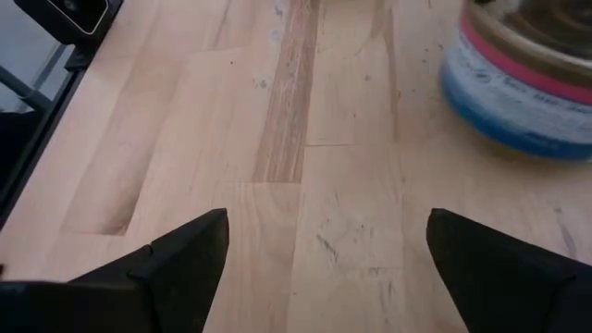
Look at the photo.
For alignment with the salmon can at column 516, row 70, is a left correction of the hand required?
No
